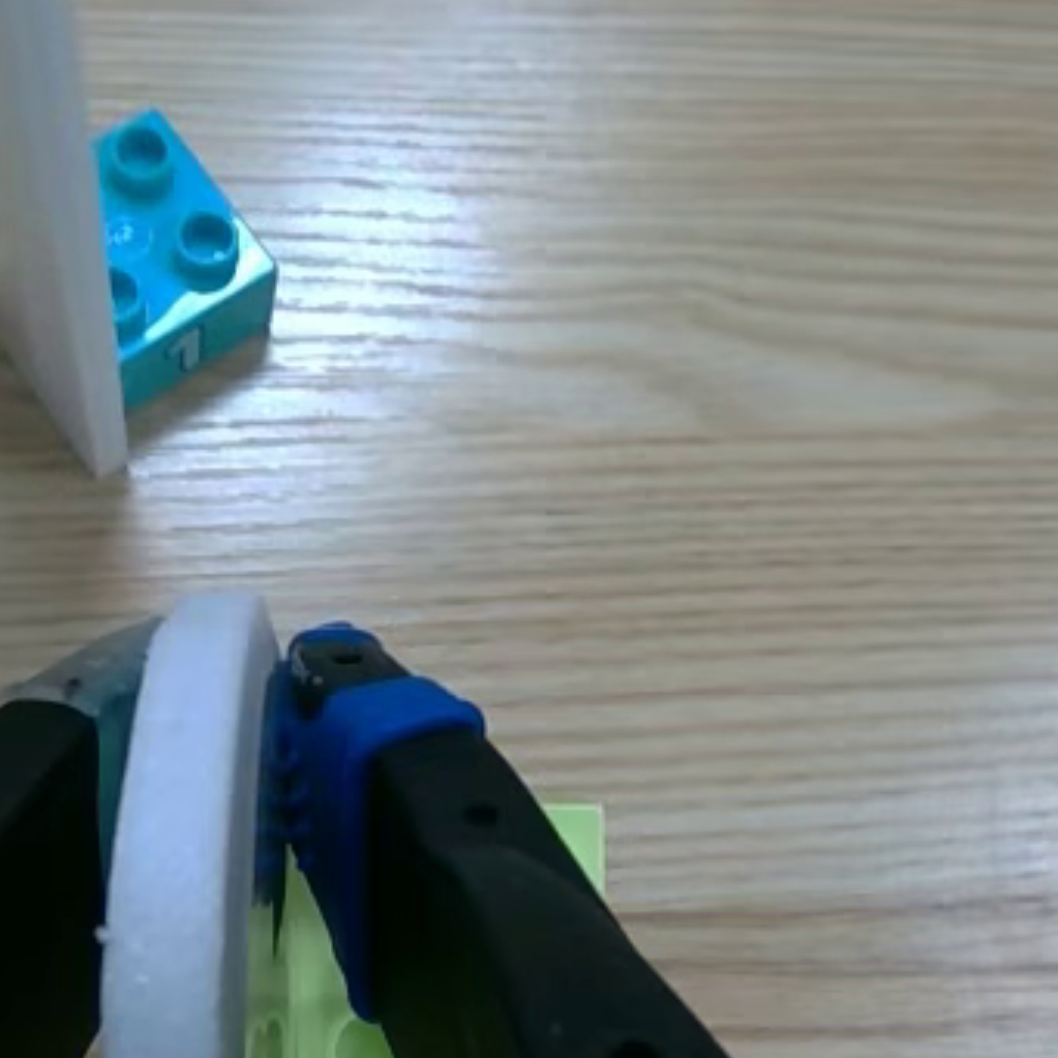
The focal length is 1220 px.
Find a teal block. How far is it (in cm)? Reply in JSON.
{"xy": [193, 274], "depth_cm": 18.7}
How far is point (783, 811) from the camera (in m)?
0.206
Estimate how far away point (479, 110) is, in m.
0.226
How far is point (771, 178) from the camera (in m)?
0.231
